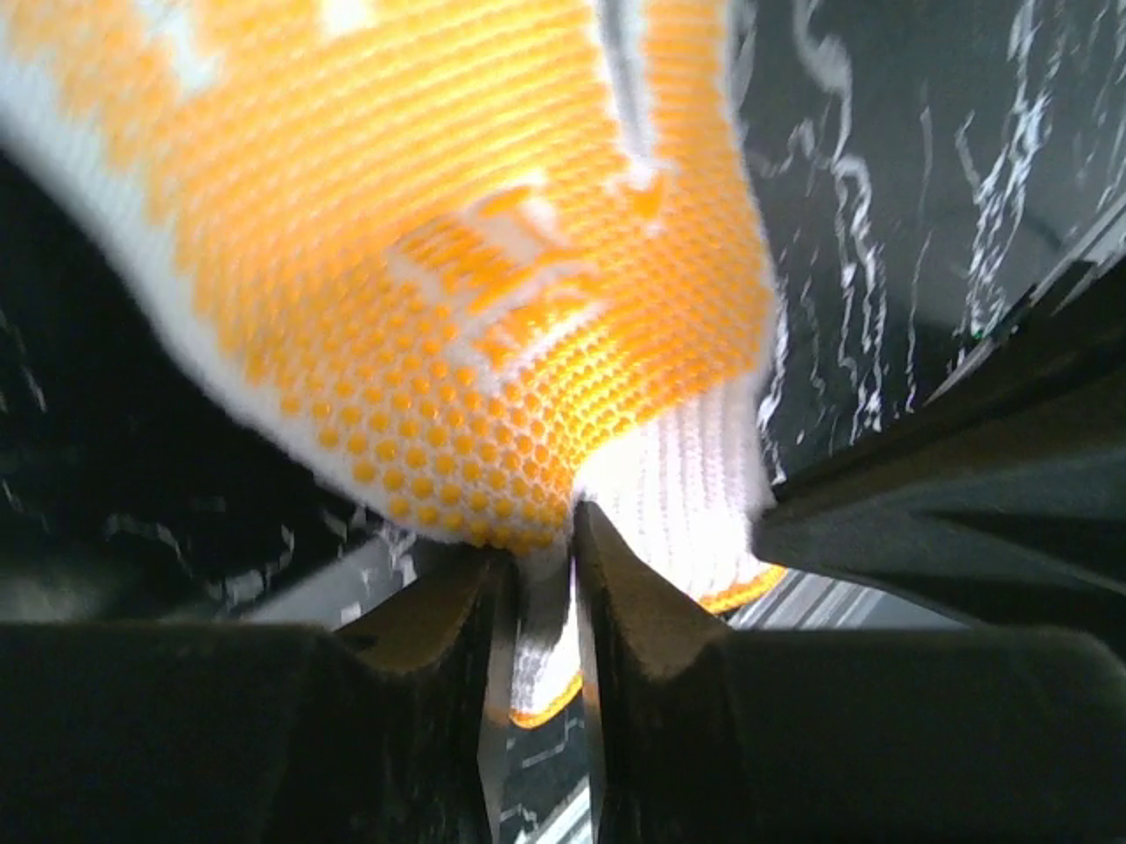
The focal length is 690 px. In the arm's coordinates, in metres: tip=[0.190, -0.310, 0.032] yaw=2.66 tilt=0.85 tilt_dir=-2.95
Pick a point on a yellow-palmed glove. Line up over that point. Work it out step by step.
Yellow-palmed glove: pixel (444, 238)
Where the gripper would land: (490, 483)
Error right in the image ≈ -0.016 m
Error up in the image ≈ 0.058 m
Image right, in the arm's axes = (cos(yaw), sin(yaw)) = (cos(2.66), sin(2.66)) = (-0.886, 0.463)
Image up, in the arm's axes = (-sin(yaw), cos(yaw)) = (-0.463, -0.886)
Move = error right × image right + error up × image up = -0.016 × (-0.886, 0.463) + 0.058 × (-0.463, -0.886) = (-0.013, -0.059) m
Target = tip + move = (0.190, -0.310) + (-0.013, -0.059) = (0.177, -0.369) m
Length of the move = √((-0.013)² + (-0.059)²) = 0.060 m
Lined up before the move (within 0.02 m)? 0.060 ≥ 0.02, so no
